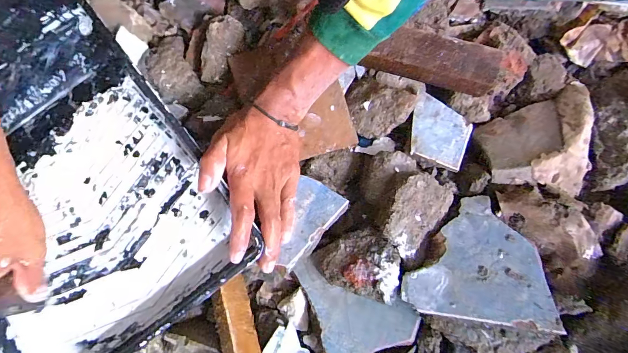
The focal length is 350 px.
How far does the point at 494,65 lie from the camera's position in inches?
14.83

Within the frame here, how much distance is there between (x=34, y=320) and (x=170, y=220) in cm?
17.7

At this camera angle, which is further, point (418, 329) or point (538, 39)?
point (538, 39)

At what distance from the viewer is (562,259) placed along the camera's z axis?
358mm

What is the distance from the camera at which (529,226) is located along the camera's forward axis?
0.361 metres

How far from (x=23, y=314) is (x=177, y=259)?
0.557 feet

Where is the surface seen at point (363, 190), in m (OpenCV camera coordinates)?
(0.056, 0.015, 0.397)

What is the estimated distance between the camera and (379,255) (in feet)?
1.167

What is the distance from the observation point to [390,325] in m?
0.358

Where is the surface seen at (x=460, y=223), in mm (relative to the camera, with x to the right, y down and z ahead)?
(151, 49, 363)

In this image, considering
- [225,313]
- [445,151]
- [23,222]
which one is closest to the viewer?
[23,222]

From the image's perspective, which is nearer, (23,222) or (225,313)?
(23,222)

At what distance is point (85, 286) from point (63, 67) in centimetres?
25.2

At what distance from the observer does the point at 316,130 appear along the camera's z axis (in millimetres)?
411

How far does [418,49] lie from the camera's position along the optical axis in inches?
15.10

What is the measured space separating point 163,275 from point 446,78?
14.58 inches

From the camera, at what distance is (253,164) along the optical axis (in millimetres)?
344

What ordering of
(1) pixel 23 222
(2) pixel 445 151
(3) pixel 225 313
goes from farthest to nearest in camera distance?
(2) pixel 445 151, (3) pixel 225 313, (1) pixel 23 222

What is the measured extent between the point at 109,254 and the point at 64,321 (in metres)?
0.084

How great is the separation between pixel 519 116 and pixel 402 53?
0.152 m

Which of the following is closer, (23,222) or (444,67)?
(23,222)

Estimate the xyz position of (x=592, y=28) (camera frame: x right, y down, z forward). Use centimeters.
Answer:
(34.0, -18.1, 42.9)

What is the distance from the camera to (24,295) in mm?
325
